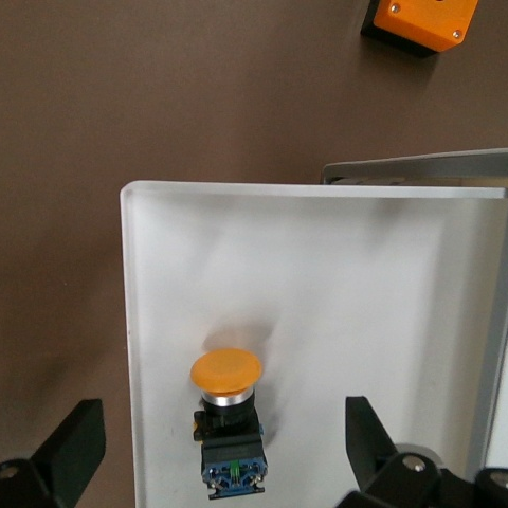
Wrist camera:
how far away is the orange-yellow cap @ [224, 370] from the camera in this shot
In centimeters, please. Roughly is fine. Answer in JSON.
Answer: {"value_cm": 22}
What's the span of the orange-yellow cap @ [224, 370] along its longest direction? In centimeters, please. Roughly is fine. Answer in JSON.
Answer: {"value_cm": 4}
